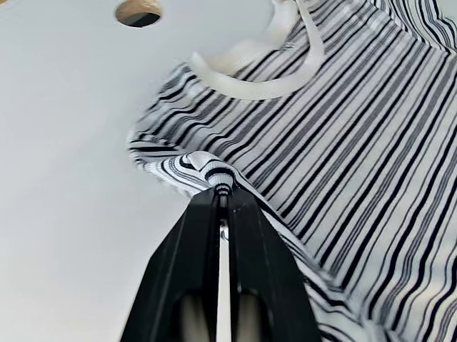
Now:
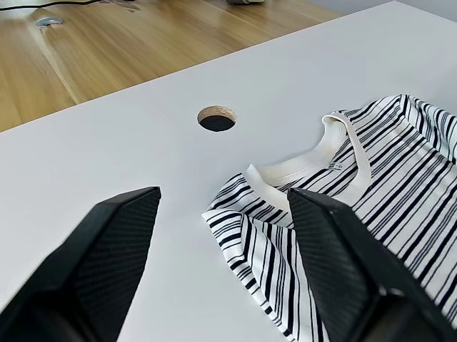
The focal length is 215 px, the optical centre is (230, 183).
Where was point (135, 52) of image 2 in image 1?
out of view
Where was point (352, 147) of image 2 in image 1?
[305, 26]
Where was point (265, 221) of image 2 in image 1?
[217, 110]
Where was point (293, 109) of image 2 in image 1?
out of view
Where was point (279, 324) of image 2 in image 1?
hidden
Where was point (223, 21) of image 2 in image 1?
out of view
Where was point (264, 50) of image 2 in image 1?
out of view
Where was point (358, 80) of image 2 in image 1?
out of view
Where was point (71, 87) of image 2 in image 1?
out of view
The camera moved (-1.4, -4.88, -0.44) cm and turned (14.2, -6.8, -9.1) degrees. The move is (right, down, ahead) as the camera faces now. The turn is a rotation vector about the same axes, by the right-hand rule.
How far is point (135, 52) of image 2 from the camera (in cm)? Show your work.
In image 1: out of view, so can't triangulate
Depth by eye ≈ 35.9 cm
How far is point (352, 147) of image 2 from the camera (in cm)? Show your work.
In image 1: (305, 26)
Lens distortion: small
Without the rotation = (305, 26) rotated by (-14.2, 6.8, 9.1) degrees = (342, 105)
Shift in y = 105 - 147 = -42 px
Pixels from centre = 105 - 183 = -78 px
Depth = (focal length · move down - pixels from centre · move ahead) / shift = (215 · (-4.88) - (-78) · (-0.44)) / (-42) = (-1049.2 - 34.32) / (-42) = -1083.52 / (-42) = 25.8 cm
